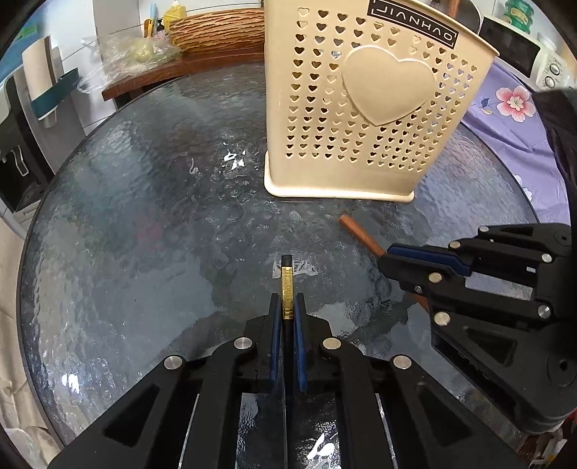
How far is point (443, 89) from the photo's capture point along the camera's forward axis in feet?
0.290

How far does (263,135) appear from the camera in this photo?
0.731ft

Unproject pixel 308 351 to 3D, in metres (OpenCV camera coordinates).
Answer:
(0.007, 0.042, 0.074)

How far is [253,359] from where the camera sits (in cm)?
7.2

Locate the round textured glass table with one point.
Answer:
(141, 233)

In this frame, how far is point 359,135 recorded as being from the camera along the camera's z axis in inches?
5.03

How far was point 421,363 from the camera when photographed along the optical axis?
0.369ft

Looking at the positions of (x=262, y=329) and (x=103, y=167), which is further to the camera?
(x=103, y=167)

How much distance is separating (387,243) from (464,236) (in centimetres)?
9.8

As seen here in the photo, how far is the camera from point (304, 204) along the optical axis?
0.568 feet

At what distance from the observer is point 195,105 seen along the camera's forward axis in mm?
267

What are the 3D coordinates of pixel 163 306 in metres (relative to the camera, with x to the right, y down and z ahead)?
(-0.079, 0.045, 0.123)

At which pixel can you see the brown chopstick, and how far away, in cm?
[358, 233], 15.6 cm

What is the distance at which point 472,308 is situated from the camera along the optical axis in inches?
2.60

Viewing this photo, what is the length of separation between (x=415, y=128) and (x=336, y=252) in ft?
0.330

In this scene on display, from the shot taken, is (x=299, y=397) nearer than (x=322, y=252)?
Yes

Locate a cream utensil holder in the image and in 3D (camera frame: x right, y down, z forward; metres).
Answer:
[360,103], at (0.039, -0.072, 0.105)

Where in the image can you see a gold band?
(286,288)

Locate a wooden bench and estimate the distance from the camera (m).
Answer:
(185, 68), 0.447 m

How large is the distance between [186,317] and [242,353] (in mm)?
68

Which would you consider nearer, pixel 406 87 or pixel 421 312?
pixel 406 87

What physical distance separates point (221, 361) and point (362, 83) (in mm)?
139
